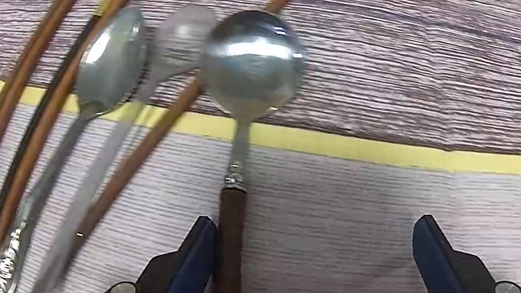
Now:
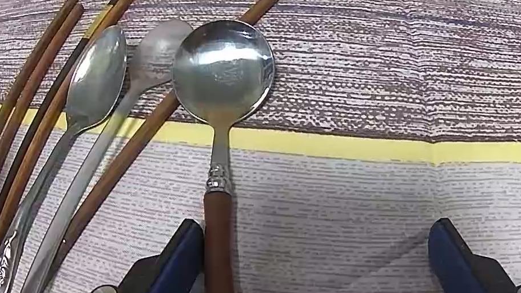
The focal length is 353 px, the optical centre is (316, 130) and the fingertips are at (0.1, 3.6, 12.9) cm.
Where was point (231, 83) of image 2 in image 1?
[260, 78]
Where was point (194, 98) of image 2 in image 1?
[221, 90]
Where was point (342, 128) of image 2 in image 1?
[364, 131]
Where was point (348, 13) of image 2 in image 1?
[369, 13]
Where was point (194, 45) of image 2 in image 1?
[223, 35]
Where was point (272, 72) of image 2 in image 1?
[299, 69]
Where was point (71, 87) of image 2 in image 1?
[81, 68]
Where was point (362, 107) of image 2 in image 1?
[383, 111]
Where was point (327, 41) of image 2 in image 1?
[349, 40]
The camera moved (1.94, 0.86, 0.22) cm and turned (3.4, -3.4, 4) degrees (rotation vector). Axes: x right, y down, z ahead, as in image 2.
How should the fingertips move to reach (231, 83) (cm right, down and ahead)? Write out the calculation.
Same point in image 1: (260, 78)
Lens distortion: small
Without the rotation = (260, 78) rotated by (-3.4, 3.4, -4) degrees = (279, 103)
Disparity in x = 279 - 231 = 48 px
Pixels from centre = 279 - 316 = -37 px
Depth = (focal length * move right - pixels from centre * move ahead) / disparity = (353 * 1.94 - (-37) * 0.22) / 48 = (684.82 - (-8.14)) / 48 = 692.96 / 48 = 14.4 cm
Right of the camera ≈ -3.6 cm
Down from the camera ≈ -2.0 cm
From the fingertips = (right, down, depth) - fingertips = (-3.6, -2.0, 14.4) - (0.1, 3.6, 12.9) = (-3.7, -5.6, 1.5) cm
Would closing now pinch that exact spot? no
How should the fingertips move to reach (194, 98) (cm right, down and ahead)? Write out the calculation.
Same point in image 1: (221, 90)
Lens distortion: small
Without the rotation = (221, 90) rotated by (-3.4, 3.4, -4) degrees = (242, 117)
Disparity in x = 242 - 194 = 48 px
Pixels from centre = 242 - 316 = -74 px
Depth = (focal length * move right - pixels from centre * move ahead) / disparity = (353 * 1.94 - (-74) * 0.22) / 48 = (684.82 - (-16.28)) / 48 = 701.1 / 48 = 14.6 cm
Right of the camera ≈ -5.3 cm
Down from the camera ≈ -1.4 cm
From the fingertips = (right, down, depth) - fingertips = (-5.3, -1.4, 14.6) - (0.1, 3.6, 12.9) = (-5.4, -5.0, 1.7) cm
Would closing now pinch that exact spot? no
